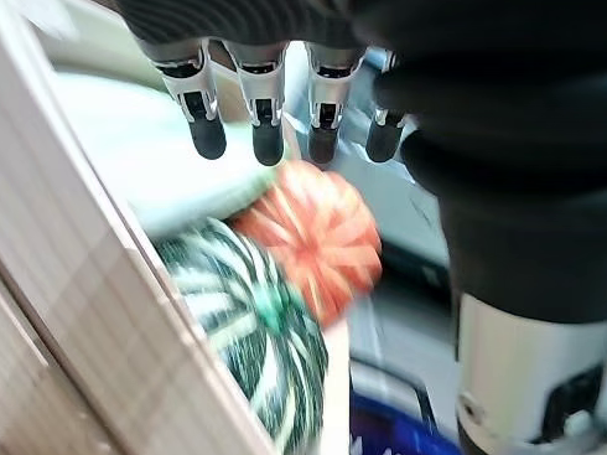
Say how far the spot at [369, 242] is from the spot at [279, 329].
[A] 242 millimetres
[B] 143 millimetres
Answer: [A] 242 millimetres
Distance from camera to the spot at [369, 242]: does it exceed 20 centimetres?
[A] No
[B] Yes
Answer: [B] Yes
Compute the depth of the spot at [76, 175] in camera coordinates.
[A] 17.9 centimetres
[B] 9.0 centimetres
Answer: [A] 17.9 centimetres
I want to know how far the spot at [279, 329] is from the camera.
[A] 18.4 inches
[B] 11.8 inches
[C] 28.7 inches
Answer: [B] 11.8 inches
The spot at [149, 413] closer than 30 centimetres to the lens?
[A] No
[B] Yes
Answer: [B] Yes
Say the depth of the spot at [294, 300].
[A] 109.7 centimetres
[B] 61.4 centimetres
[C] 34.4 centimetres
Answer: [C] 34.4 centimetres
